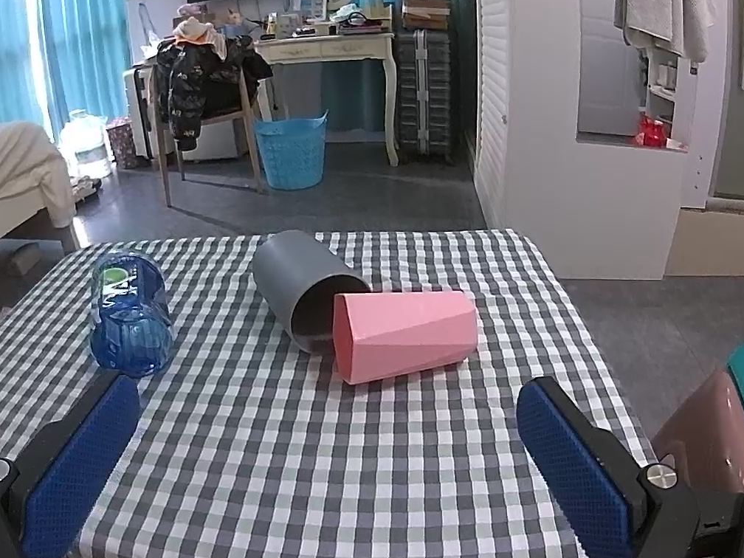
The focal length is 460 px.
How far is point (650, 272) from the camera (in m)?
1.23
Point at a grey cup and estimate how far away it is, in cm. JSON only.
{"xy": [305, 287], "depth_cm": 32.4}
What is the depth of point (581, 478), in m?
0.07
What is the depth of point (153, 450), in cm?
26.8
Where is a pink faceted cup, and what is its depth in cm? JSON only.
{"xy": [404, 335], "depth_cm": 29.8}
